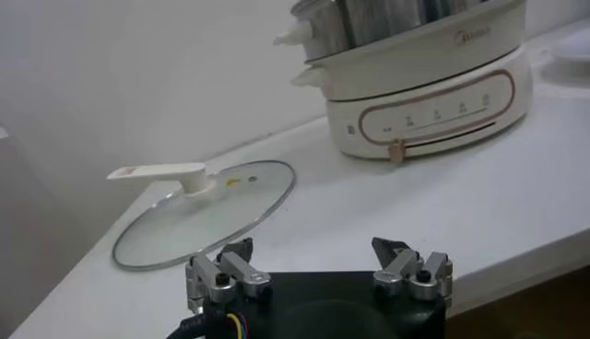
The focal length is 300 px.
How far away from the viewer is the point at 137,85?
70.3 cm

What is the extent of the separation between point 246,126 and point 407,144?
1.619 ft

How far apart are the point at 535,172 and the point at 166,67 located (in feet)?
2.340

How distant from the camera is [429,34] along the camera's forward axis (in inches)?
11.85

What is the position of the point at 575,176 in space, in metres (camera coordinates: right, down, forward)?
(0.239, 0.003, 0.258)

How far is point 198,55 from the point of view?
0.696m

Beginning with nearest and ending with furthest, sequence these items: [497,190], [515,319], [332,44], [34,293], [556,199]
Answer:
1. [515,319]
2. [556,199]
3. [497,190]
4. [332,44]
5. [34,293]

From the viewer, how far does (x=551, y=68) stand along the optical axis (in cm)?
50.6

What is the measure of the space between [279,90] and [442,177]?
20.01 inches

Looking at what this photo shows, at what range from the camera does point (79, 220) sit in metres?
0.803

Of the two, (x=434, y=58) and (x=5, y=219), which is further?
(x=5, y=219)

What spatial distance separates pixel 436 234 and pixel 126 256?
382mm

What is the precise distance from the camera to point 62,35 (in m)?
0.648

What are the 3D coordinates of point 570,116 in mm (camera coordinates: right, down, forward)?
(318, -65, 350)

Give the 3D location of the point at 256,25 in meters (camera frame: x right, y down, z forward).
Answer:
(-0.094, -0.336, 0.689)

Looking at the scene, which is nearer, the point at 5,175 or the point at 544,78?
the point at 544,78

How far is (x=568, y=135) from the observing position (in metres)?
0.316

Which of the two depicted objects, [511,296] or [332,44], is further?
[332,44]

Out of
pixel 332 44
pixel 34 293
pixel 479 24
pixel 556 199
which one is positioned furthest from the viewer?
pixel 34 293

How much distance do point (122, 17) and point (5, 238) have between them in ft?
2.144

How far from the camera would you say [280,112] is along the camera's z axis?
2.508 ft

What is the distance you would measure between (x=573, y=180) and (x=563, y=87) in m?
0.257

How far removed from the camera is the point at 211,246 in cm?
35.1
